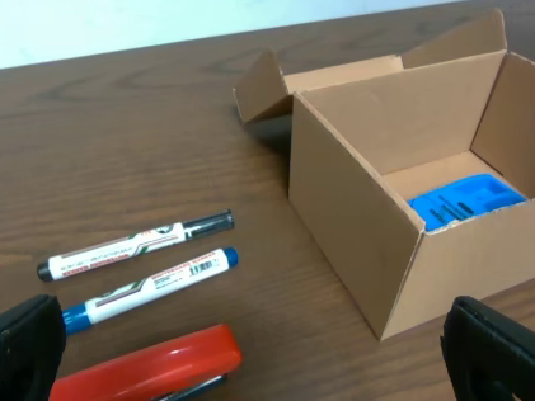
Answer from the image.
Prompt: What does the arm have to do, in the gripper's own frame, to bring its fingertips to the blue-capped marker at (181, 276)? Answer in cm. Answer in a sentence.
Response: In the end effector's own frame, reaching the blue-capped marker at (181, 276) takes a move of 4.5 centimeters to the left, 10.8 centimeters down and 14.3 centimeters forward.

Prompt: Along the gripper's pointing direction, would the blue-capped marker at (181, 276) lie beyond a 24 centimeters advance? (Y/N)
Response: N

